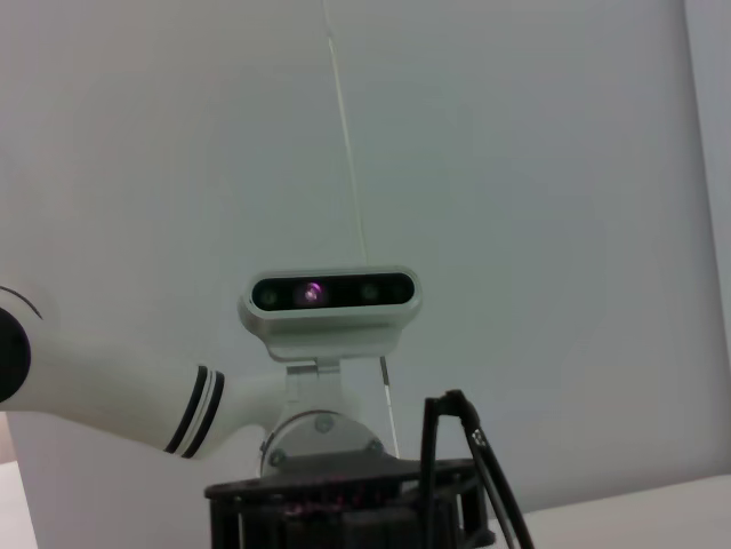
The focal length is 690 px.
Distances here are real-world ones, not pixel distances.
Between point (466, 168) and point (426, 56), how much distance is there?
0.437ft

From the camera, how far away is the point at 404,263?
0.783 m

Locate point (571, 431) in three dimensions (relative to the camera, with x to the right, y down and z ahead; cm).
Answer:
(23.1, 18.1, 81.0)

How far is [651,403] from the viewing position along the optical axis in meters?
0.811

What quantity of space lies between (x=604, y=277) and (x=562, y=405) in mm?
156

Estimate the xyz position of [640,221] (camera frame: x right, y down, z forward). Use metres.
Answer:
(0.306, -0.063, 0.800)

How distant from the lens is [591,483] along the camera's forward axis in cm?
81.3

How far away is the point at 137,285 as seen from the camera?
75.5cm

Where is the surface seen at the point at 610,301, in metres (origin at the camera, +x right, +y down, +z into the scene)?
(0.274, 0.029, 0.803)

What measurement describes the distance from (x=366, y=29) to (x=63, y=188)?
370mm

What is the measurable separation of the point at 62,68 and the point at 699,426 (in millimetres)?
818

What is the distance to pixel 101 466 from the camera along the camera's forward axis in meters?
0.762

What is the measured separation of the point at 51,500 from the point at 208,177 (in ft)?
1.282

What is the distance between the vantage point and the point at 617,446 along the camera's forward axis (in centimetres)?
81.4

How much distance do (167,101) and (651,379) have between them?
63.0 centimetres

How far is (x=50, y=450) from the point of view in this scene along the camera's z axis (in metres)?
0.757

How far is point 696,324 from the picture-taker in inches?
31.70

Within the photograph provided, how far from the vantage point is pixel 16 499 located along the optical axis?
84.7 centimetres
